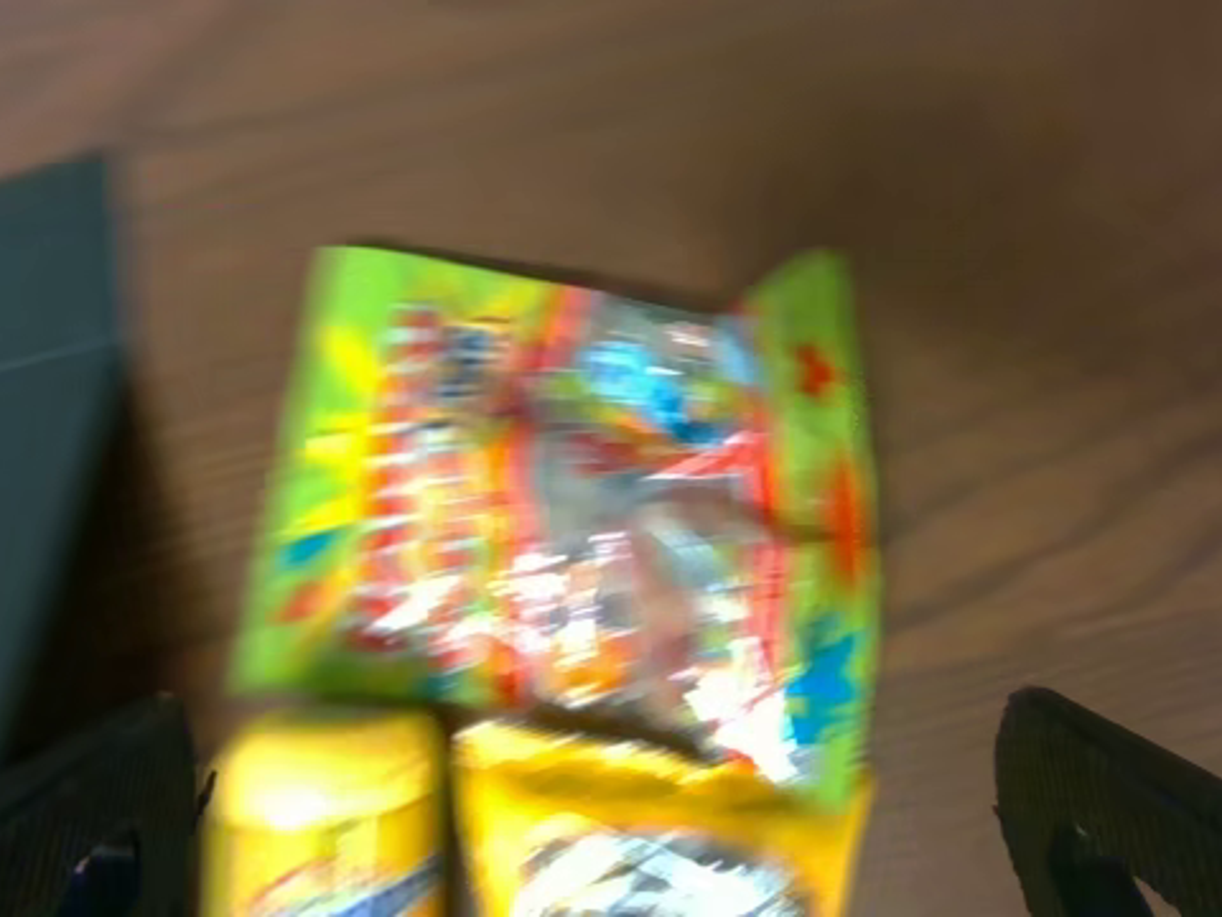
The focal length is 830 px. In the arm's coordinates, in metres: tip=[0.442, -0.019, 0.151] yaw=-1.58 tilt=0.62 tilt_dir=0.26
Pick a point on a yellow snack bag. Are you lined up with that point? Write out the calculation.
Yellow snack bag: at (609, 829)
Going straight down, the gripper lands at: (679, 664)
Offset right in the picture ≈ -0.018 m
Offset up in the picture ≈ -0.042 m
Picture right, in the arm's axes = (cos(yaw), sin(yaw)) = (cos(-1.58), sin(-1.58)) = (-0.009, -1.000)
Picture up, in the arm's axes = (-sin(yaw), cos(yaw)) = (1.000, -0.009)
Move = offset right · picture right + offset up · picture up = -0.018 · (-0.009, -1.000) + (-0.042) · (1.000, -0.009) = (-0.042, 0.018) m
New position = tip + move = (0.442, -0.019) + (-0.042, 0.018) = (0.400, -0.001) m
Length of the move = √((-0.042)² + 0.018²) = 0.046 m
Lined up (within 0.02 m)? 0.046 ≥ 0.02, so no
